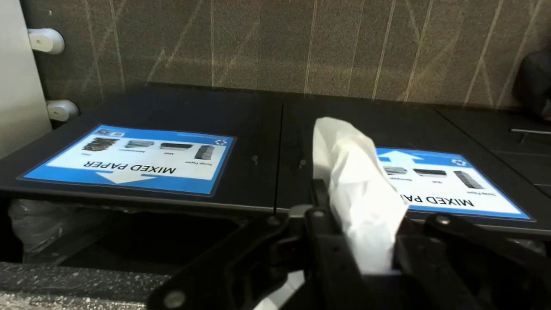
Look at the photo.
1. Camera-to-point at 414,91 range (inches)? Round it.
39 inches
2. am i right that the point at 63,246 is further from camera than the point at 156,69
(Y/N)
N
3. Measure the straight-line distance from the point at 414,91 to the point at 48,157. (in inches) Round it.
38 inches
